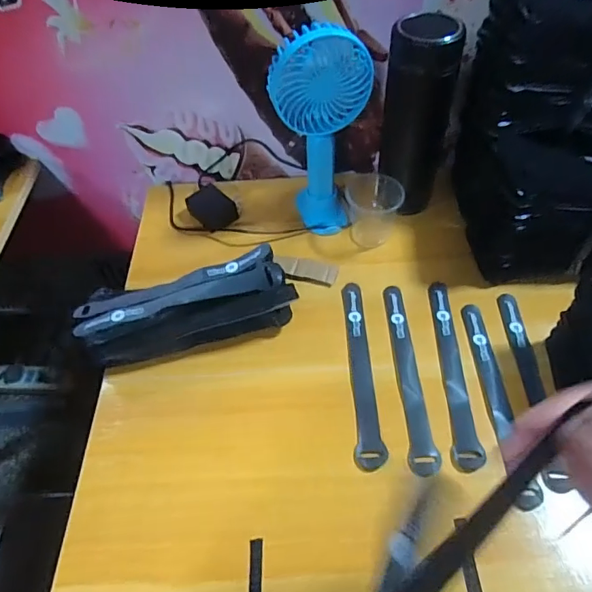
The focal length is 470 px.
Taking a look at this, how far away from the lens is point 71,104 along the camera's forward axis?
649 millimetres

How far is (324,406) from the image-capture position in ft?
1.464

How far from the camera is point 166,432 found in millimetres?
436

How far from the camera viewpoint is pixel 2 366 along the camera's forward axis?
1.085 meters

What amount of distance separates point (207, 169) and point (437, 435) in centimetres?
49.4

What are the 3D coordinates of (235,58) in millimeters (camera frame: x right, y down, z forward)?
(-76, -296, 587)

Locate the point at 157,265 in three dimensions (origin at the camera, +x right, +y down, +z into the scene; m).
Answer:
(-0.171, -0.037, 0.580)

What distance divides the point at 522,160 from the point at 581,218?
0.272 ft

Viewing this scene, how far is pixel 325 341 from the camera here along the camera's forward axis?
0.493 m

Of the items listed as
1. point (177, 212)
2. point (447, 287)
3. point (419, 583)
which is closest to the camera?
point (419, 583)

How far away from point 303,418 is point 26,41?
57.6 centimetres

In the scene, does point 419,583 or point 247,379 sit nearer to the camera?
point 419,583

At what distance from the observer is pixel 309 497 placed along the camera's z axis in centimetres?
39.7

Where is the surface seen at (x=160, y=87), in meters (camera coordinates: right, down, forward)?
(-0.176, -0.272, 0.613)

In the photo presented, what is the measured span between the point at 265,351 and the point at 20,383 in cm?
81.8

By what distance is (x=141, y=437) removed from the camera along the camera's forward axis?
0.431 metres

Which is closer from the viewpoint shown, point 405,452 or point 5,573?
point 405,452

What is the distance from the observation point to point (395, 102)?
1.721ft

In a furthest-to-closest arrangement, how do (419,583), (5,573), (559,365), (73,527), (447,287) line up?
(5,573), (447,287), (559,365), (73,527), (419,583)

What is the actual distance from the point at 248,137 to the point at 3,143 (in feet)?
1.165

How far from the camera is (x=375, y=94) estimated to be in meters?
0.623

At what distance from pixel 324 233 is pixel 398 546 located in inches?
16.55

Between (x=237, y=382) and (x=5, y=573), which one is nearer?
(x=237, y=382)
